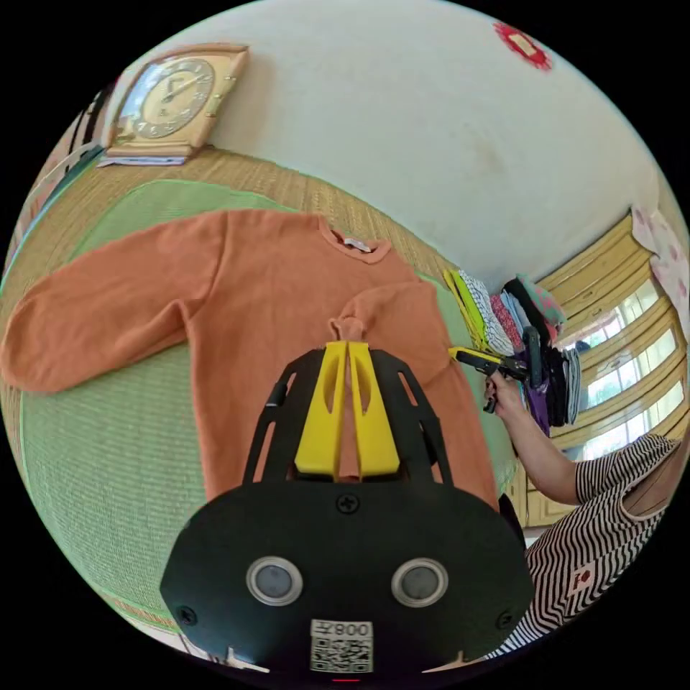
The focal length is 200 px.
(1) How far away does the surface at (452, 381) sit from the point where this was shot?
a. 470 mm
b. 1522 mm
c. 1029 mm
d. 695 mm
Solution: a
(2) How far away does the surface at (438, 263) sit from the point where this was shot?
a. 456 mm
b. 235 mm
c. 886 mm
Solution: c
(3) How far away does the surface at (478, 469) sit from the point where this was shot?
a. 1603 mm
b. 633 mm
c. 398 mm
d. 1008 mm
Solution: c
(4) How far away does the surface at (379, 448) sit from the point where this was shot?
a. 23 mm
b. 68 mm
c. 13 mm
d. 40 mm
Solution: b
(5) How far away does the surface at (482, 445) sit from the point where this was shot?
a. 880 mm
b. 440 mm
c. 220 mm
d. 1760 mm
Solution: b
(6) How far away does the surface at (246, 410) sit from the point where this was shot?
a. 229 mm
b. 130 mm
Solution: a
